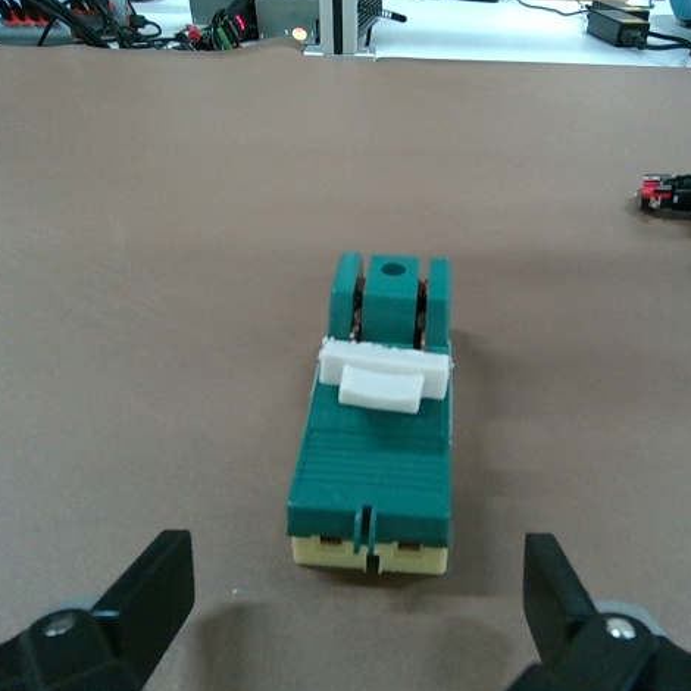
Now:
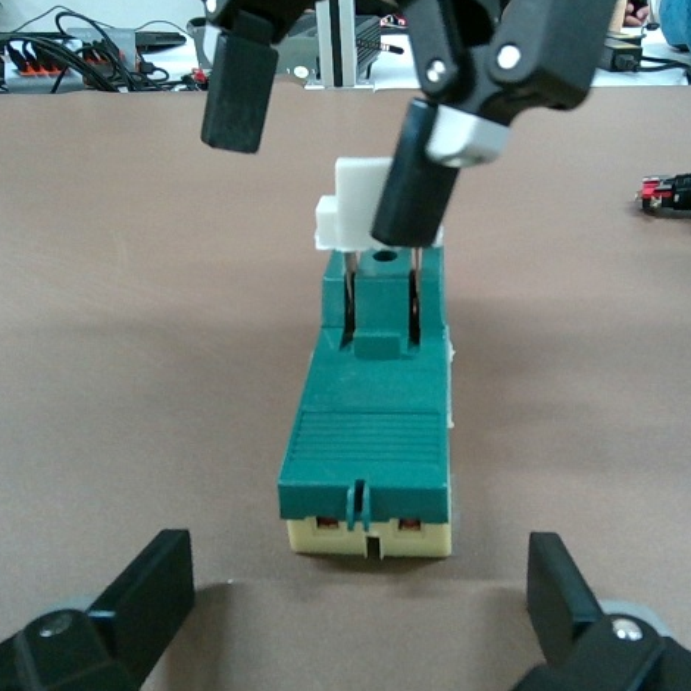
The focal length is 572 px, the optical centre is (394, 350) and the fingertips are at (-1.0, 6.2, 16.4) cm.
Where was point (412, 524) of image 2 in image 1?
[411, 545]
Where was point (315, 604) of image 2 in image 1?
[316, 617]
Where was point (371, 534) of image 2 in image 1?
[372, 553]
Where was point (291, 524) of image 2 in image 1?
[296, 540]
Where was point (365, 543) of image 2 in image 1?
[365, 559]
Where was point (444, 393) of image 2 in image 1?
[447, 416]
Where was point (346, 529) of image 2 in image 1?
[350, 549]
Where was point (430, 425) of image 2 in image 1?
[433, 452]
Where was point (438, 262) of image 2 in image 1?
[445, 278]
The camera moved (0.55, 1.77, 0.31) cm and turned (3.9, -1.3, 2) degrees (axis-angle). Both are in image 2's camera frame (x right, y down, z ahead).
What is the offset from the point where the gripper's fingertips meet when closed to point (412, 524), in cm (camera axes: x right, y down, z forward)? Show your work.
In image 1: (411, 545)
Lens distortion: small
Without the rotation = (411, 545) rotated by (-3.9, 1.3, -2) degrees = (432, 589)
Parallax in y = 589 - 524 = 65 px
Pixels from centre = 589 - 350 = 239 px
Depth = (focal length × move down - pixels from centre × move ahead) / parallax = (572 × 1.77 - 239 × 0.31) / 65 = (1012.44 - 74.09) / 65 = 938.35 / 65 = 14.4 cm
Right of the camera = (x - centre x) × depth / focal length = (412 - 394) × 14.4 / 572 = 0.5 cm
Down from the camera = (y - centre y) × depth / focal length = (524 - 350) × 14.4 / 572 = 4.4 cm
Offset = (right, down, depth) - fingertips = (0.5, 4.4, 14.4) - (-1.0, 6.2, 16.4) = (1.5, -1.8, -2.0) cm
Is that point where the fingertips would close? no
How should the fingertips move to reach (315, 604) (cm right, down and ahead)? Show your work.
In image 1: (316, 617)
Lens distortion: small
Without the rotation = (316, 617) rotated by (-3.9, 1.3, -2) degrees = (337, 668)
Parallax in y = 668 - 604 = 64 px
Pixels from centre = 668 - 350 = 318 px
Depth = (focal length × move down - pixels from centre × move ahead) / parallax = (572 × 1.77 - 318 × 0.31) / 64 = (1012.44 - 98.58) / 64 = 913.86 / 64 = 14.3 cm
Right of the camera = (x - centre x) × depth / focal length = (315 - 394) × 14.3 / 572 = -2.0 cm
Down from the camera = (y - centre y) × depth / focal length = (604 - 350) × 14.3 / 572 = 6.4 cm
Offset = (right, down, depth) - fingertips = (-2.0, 6.4, 14.3) - (-1.0, 6.2, 16.4) = (-1.0, 0.2, -2.1) cm
Is that point where the fingertips would close? yes
